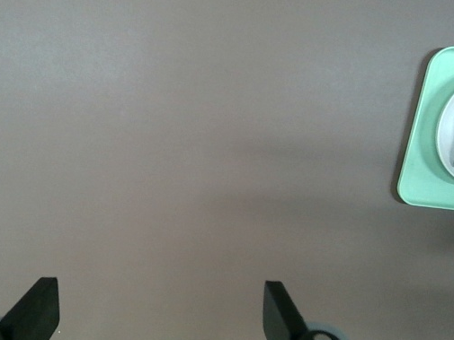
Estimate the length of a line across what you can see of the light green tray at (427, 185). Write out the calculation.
Physical size ≈ 25.6 cm
Edges: (432, 56), (432, 206)
Size in the image = 206 - 56 = 150 px
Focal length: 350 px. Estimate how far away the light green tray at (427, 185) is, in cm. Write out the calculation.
Distance from the camera = focal length * physical size / size in the image = 350 * 25.6 / 150 = 59.7 cm
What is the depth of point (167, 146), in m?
0.585
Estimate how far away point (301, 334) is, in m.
0.113
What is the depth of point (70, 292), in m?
0.635
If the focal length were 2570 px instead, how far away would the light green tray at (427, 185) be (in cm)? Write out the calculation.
Distance from the camera = focal length * physical size / size in the image = 2570 * 25.6 / 150 = 438.6 cm
